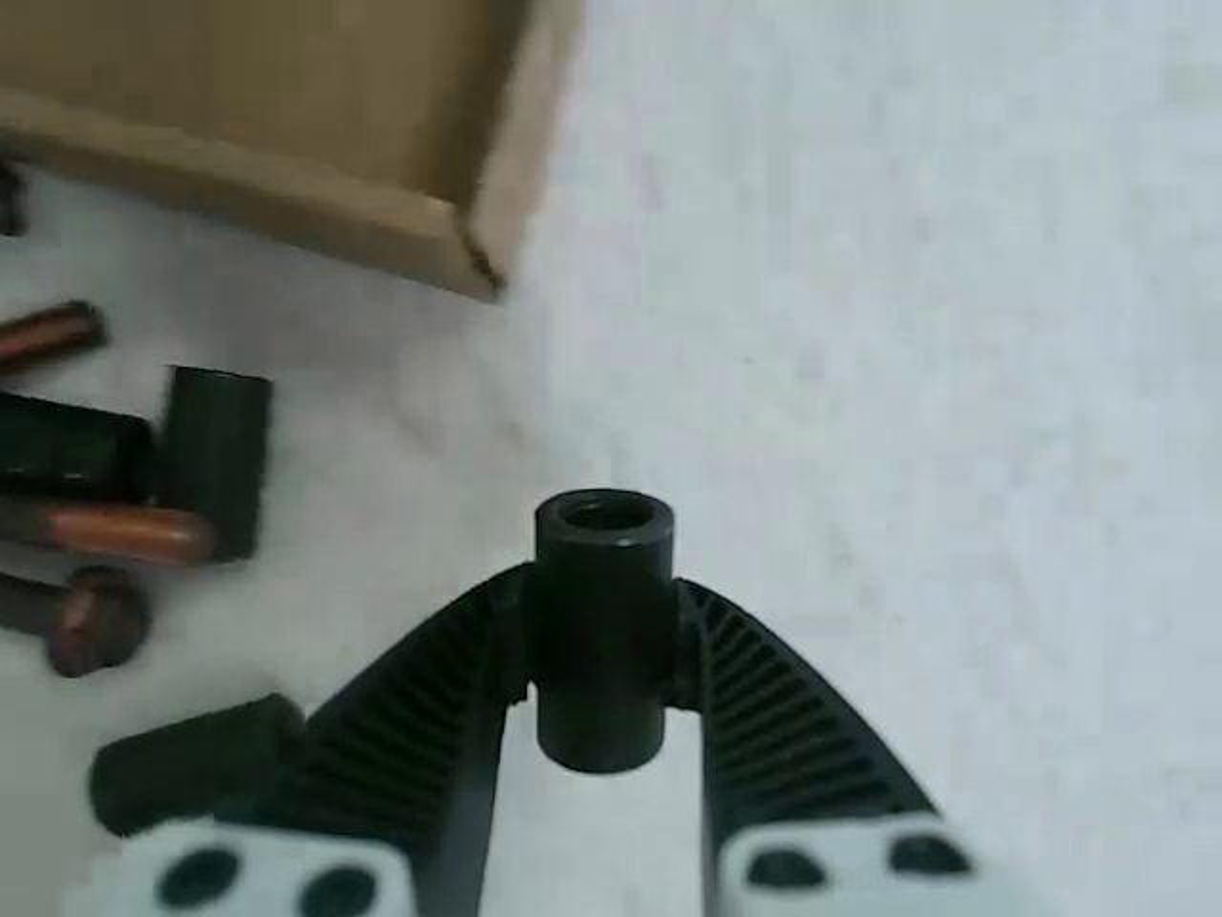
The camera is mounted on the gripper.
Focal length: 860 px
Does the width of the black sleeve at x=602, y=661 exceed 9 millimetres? Yep.
